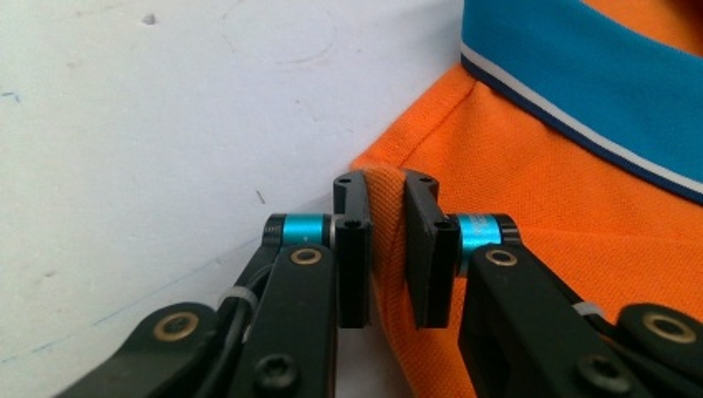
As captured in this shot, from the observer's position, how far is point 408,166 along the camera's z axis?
0.373 ft

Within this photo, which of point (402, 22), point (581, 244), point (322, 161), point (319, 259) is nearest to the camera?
point (319, 259)

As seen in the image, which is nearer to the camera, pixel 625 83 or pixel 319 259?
pixel 319 259

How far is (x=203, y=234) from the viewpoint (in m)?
0.107

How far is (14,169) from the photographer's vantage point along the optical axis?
0.362 ft

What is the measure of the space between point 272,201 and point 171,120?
0.161ft

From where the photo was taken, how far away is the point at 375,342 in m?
0.086

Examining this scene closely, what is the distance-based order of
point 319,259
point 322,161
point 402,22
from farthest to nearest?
1. point 402,22
2. point 322,161
3. point 319,259

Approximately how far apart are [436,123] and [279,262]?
0.267 feet

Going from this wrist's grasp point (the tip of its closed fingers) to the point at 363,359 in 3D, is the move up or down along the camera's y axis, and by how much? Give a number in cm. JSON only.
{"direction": "down", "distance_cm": 3.8}

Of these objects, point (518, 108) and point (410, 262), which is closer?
point (410, 262)

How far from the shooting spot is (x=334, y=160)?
12.6 cm

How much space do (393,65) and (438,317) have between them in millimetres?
112

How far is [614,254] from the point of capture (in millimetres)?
103

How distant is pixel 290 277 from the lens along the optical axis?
0.065 meters

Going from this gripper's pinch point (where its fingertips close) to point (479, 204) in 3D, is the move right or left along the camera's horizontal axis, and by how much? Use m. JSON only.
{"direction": "right", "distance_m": 0.029}

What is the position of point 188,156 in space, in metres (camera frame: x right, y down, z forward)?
(-0.055, -0.014, 0.120)

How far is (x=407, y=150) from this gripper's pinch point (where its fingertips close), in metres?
0.020

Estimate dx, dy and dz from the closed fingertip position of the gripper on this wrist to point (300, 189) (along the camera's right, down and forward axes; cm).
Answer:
(-2.7, -0.5, 0.7)

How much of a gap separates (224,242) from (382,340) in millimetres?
54

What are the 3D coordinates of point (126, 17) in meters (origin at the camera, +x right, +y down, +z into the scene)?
(-0.095, -0.077, 0.151)

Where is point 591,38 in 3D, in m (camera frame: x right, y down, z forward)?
(0.090, -0.060, 0.134)

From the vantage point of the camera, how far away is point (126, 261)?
0.329 ft

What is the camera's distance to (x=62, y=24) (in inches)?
5.70

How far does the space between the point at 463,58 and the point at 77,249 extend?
0.152m

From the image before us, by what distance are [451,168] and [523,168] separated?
2.5 centimetres

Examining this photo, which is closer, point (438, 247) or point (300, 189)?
point (438, 247)
